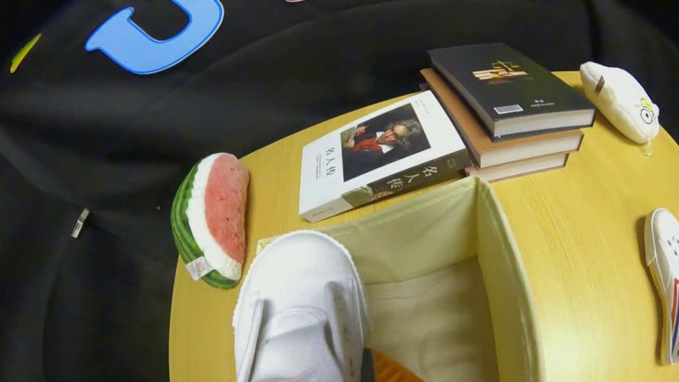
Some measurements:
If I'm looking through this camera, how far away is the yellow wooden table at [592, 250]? Roughly 240 millimeters.
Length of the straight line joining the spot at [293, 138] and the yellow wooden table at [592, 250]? Roughly 627 millimeters.
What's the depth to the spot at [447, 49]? Somewhere near 448 millimeters.
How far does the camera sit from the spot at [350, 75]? About 615 millimeters.
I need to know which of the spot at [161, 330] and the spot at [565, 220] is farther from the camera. The spot at [161, 330] sits farther back.
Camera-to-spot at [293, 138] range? Roughly 643 millimeters.
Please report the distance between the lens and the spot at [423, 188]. Around 412 millimeters.
